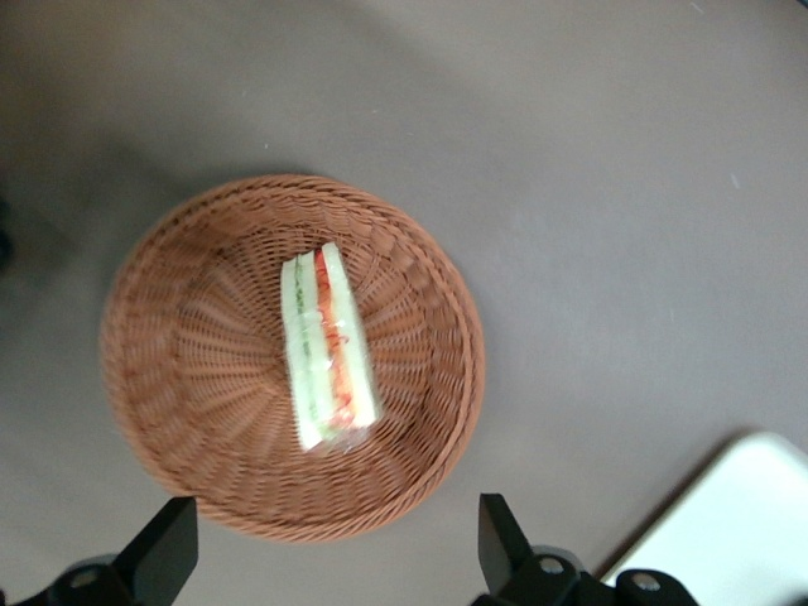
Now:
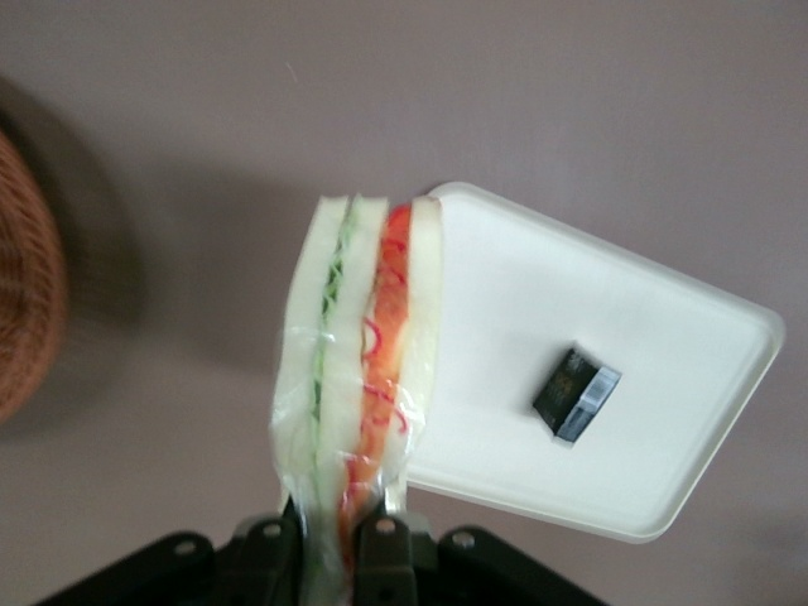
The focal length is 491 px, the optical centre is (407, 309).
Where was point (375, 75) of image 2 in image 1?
[736, 335]
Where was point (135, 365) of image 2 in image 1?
[445, 500]
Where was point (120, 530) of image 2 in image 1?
out of view
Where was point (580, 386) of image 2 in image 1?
out of view
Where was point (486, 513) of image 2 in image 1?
out of view
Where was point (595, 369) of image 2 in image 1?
out of view
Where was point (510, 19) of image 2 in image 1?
out of view
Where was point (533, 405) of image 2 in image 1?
out of view
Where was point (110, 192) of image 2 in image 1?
[495, 365]
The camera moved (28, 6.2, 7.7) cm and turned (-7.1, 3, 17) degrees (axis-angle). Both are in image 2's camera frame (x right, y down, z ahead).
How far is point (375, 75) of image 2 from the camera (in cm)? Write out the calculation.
Match in image 1: (736, 335)
Lens distortion: small
Without the rotation = (736, 335) rotated by (7.1, -3, -17) degrees = (689, 183)
Parallax in x = 689 - 375 = 314 px
Pixels from centre = 689 - 407 = 282 px
Depth = (focal length * move right - pixels from centre * move ahead) / parallax = (491 * 28 - 282 * 7.7) / 314 = (13748 - 2171.4) / 314 = 11576.6 / 314 = 36.9 cm
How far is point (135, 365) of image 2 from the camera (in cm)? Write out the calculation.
Match in image 1: (445, 500)
Lens distortion: small
Without the rotation = (445, 500) rotated by (7.1, -3, -17) degrees = (462, 418)
Parallax in x = 462 - 135 = 327 px
Pixels from centre = 462 - 407 = 55 px
Depth = (focal length * move right - pixels from centre * move ahead) / parallax = (491 * 28 - 55 * 7.7) / 327 = (13748 - 423.5) / 327 = 13324.5 / 327 = 40.7 cm
